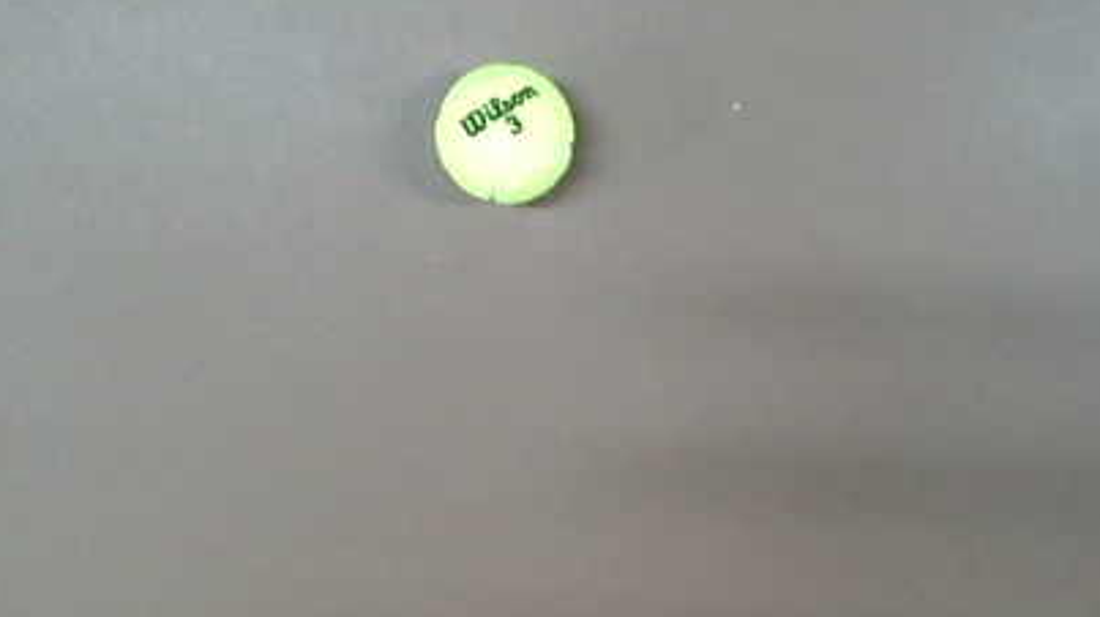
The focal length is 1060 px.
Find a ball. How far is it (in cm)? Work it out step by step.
Pixel: (503, 135)
Opposite edges: (435, 135), (577, 135)
Apparent size = 577 − 435 = 142 px
True size ≈ 6.9 cm
Distance from the camera = focal length × true size / apparent size = 1060 × 6.9 / 142 = 51.5 cm
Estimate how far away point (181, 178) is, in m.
0.566
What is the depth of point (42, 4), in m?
0.545
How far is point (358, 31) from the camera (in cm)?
55.3
